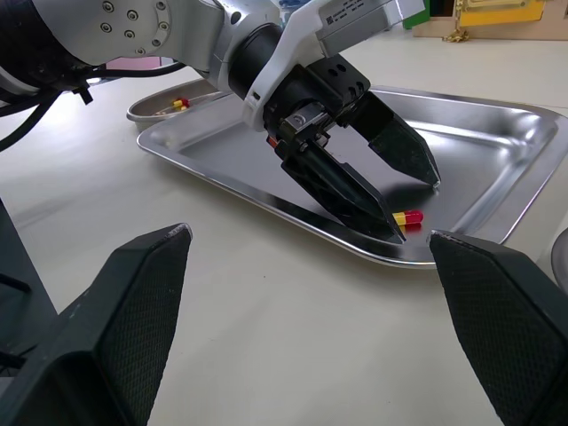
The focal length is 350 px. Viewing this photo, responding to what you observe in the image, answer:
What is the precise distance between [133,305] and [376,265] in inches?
5.49

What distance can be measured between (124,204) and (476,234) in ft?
0.80

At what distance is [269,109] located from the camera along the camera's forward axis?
196mm

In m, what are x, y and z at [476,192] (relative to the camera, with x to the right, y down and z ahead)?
(0.127, -0.015, 0.224)

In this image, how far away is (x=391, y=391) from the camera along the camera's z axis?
0.413ft

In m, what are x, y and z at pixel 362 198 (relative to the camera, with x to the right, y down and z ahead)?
(0.042, -0.009, 0.181)

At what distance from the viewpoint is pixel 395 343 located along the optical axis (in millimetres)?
143

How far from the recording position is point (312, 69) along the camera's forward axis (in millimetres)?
185

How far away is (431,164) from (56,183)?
0.33 metres

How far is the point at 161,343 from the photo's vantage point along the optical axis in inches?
3.05

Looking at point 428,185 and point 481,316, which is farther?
point 428,185

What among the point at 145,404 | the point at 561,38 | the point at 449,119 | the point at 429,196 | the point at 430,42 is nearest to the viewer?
the point at 145,404

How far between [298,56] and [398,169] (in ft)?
0.35

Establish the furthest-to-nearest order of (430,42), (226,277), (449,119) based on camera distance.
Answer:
(430,42) > (449,119) > (226,277)

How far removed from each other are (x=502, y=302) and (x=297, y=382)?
0.295 ft

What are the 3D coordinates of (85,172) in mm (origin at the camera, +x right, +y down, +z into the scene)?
(-191, -41, 335)

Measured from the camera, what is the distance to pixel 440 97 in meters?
0.30

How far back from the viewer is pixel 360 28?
0.17 m

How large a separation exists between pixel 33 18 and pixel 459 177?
27.9cm

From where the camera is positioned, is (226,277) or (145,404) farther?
(226,277)

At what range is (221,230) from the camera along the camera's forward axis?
0.741ft

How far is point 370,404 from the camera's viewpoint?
123 millimetres
